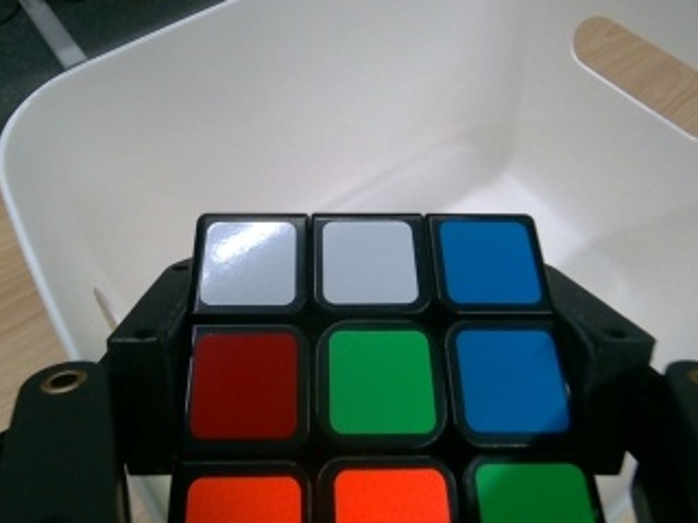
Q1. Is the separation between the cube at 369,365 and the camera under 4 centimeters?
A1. No

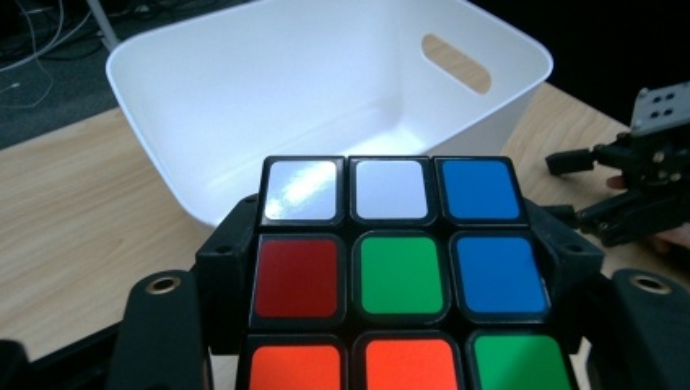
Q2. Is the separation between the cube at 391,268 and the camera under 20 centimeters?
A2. Yes

